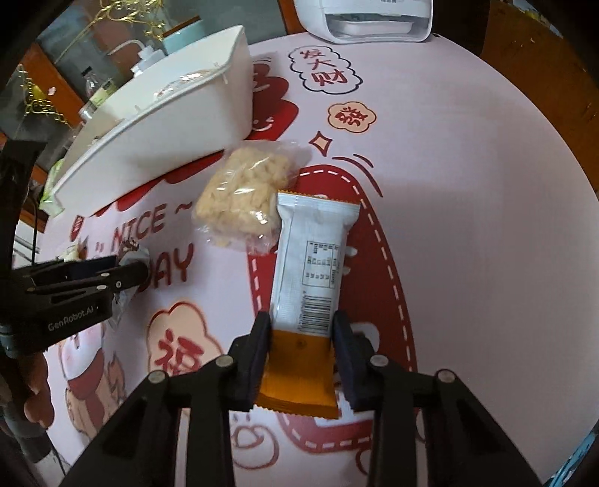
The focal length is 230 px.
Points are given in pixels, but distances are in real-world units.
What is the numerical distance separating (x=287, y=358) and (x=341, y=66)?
35.8cm

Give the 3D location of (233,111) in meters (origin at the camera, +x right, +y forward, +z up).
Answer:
(-0.058, 0.165, 0.127)

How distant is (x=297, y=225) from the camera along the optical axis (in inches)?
4.96

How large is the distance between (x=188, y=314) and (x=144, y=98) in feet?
1.374

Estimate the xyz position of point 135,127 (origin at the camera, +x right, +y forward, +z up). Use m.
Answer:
(-0.146, 0.139, 0.116)

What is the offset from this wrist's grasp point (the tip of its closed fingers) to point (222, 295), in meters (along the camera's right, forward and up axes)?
(-0.057, 0.026, 0.009)

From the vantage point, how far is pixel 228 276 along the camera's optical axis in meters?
0.159

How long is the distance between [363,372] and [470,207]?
157 millimetres

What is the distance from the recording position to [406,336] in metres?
0.125

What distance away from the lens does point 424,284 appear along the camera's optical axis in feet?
0.436

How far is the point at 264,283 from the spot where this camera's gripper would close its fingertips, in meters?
0.039

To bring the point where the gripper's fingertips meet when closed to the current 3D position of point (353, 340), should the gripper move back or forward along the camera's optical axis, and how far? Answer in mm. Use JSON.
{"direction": "back", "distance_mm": 40}

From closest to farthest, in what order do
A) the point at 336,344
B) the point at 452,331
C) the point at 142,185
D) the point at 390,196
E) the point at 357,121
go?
the point at 336,344 → the point at 452,331 → the point at 390,196 → the point at 357,121 → the point at 142,185

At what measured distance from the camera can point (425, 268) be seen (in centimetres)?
13.6

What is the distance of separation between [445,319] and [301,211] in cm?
11.4

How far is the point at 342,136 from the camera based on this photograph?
0.611 ft

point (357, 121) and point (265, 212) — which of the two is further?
point (357, 121)

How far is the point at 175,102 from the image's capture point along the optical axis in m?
0.132

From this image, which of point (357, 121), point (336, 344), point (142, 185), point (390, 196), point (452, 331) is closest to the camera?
point (336, 344)

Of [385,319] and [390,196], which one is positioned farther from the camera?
[390,196]

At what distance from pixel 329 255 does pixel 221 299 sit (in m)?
0.085

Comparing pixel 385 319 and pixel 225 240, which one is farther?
pixel 225 240

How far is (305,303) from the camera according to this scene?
0.371 ft

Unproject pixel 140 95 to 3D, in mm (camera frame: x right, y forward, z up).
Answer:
(-300, 266, 303)

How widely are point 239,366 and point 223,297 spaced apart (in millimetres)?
86

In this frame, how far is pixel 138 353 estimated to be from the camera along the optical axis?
15.1 centimetres

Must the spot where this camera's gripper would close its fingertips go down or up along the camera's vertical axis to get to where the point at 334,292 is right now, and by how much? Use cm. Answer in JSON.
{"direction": "up", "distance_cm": 1.9}
